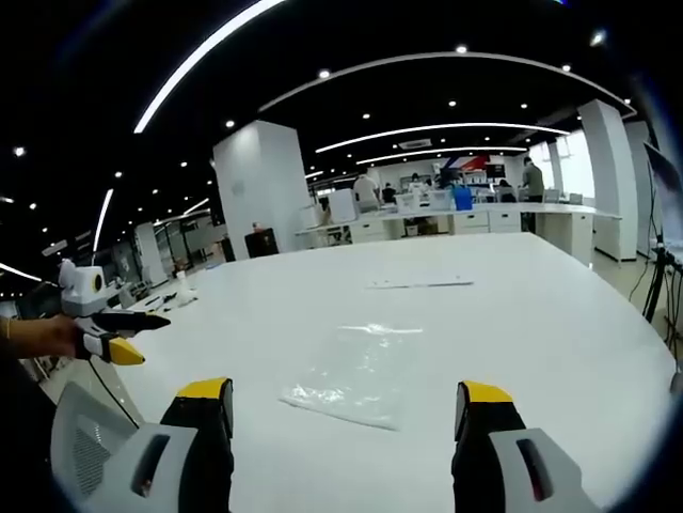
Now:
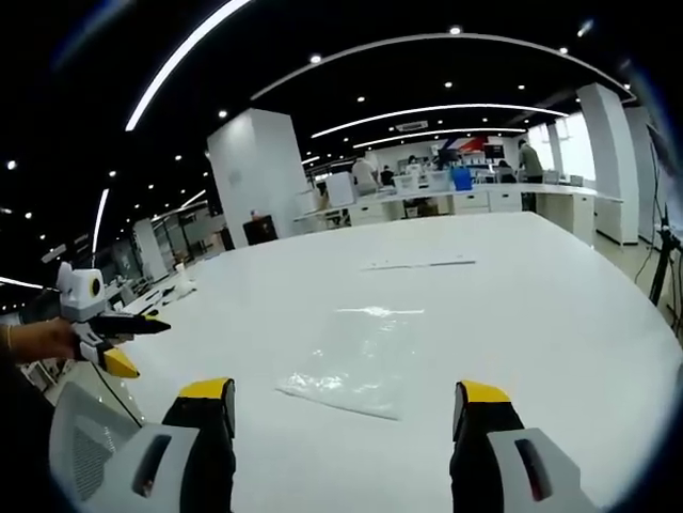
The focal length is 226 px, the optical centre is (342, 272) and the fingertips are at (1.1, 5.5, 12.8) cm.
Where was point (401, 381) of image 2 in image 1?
[401, 394]
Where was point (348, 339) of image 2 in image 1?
[348, 354]
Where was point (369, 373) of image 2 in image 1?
[370, 386]
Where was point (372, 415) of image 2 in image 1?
[372, 425]
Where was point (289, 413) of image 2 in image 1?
[292, 423]
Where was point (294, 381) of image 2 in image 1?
[297, 393]
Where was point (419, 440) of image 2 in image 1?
[417, 449]
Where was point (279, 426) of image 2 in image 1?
[281, 435]
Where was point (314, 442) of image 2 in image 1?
[316, 451]
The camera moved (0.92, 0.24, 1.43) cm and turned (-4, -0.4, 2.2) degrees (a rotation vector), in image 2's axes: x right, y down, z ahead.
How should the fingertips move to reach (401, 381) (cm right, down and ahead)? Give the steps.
Match in image 1: (401, 394)
Lens distortion: too large to triangulate
Estimated depth ≈ 24.6 cm
Right of the camera ≈ 7.2 cm
Down from the camera ≈ 13.3 cm
Offset = (right, down, depth) - fingertips = (7.2, 13.3, 24.6) - (1.1, 5.5, 12.8) = (6.1, 7.8, 11.8) cm
Between the fingers? no
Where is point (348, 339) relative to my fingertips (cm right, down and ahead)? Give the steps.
Match in image 1: (348, 354)
Lens distortion: small
Without the rotation = (348, 354) rotated by (4, 0.4, -2.2) degrees = (352, 336)
Parallax in x = 352 - 348 = 4 px, too small to triangulate
Estimated depth ≈ 34.9 cm
Right of the camera ≈ 0.9 cm
Down from the camera ≈ 10.7 cm
Offset = (right, down, depth) - fingertips = (0.9, 10.7, 34.9) - (1.1, 5.5, 12.8) = (-0.2, 5.2, 22.1) cm
Between the fingers? no
